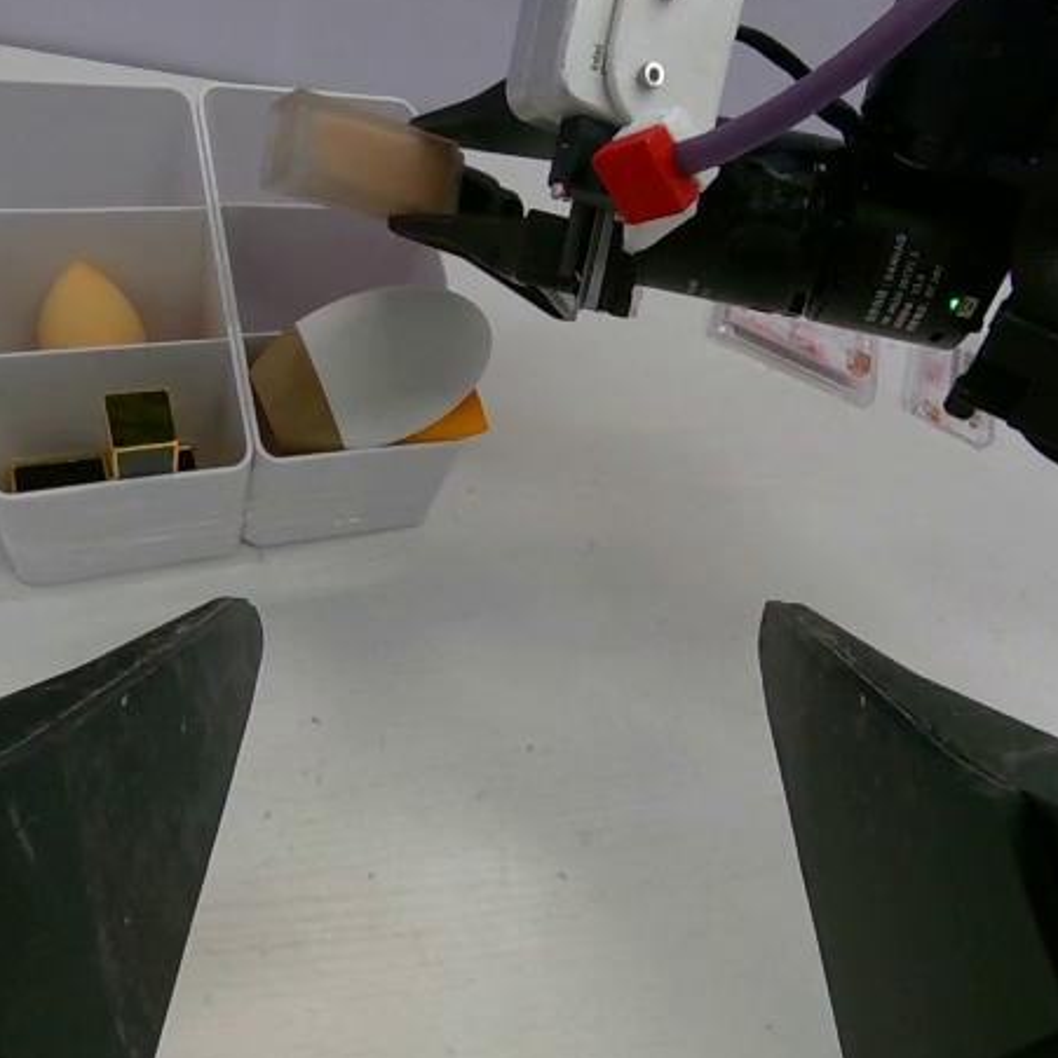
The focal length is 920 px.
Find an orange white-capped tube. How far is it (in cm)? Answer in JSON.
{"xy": [381, 369], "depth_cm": 37.2}
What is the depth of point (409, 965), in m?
0.349
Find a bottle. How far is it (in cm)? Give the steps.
Position in the image: (364, 153)
Endpoints: (268, 136), (461, 184)
Apparent span = √((461 - 268)² + (184 - 136)²) = 199 px
Real span ≈ 7.2 cm
Depth = focal length × real span / apparent span = 920 × 7.2 / 199 = 33.3 cm
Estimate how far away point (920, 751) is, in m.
0.087
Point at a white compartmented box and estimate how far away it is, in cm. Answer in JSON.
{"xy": [111, 545], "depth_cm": 37.1}
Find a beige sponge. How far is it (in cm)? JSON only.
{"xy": [87, 306], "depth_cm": 36.2}
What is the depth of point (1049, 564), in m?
0.595
